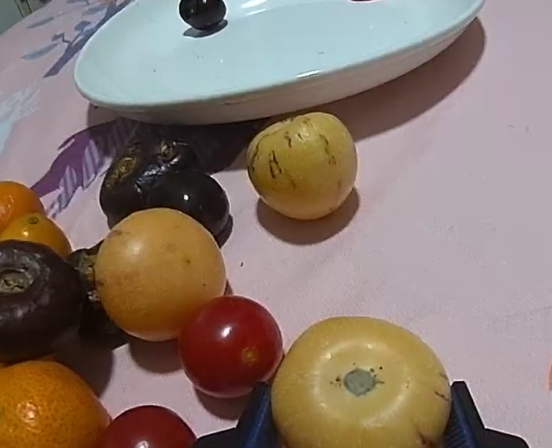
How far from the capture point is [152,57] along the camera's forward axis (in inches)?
12.26

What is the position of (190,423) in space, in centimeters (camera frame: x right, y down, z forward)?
(-2.8, 6.0, 13.8)

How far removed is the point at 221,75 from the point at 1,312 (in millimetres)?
189

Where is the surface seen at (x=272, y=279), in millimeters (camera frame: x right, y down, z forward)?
(-1, 19, 168)

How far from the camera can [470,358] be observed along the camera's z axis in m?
0.127

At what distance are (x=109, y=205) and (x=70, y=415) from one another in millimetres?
104

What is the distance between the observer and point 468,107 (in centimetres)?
20.9

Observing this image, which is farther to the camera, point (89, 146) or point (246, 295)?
point (89, 146)

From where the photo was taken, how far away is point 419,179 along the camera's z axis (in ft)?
0.600

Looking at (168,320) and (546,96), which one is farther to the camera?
(546,96)

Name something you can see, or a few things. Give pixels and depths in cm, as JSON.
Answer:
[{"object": "pale yellow fruit", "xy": [359, 397], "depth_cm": 9.9}]

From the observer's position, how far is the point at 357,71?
0.188m

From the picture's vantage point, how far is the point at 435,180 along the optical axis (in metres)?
0.181

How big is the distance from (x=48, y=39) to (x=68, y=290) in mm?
439

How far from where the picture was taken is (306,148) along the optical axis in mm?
157

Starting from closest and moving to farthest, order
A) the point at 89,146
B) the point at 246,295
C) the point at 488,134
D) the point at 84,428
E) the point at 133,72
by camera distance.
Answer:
1. the point at 84,428
2. the point at 246,295
3. the point at 488,134
4. the point at 89,146
5. the point at 133,72

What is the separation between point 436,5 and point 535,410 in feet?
0.820

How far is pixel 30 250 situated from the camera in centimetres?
14.3
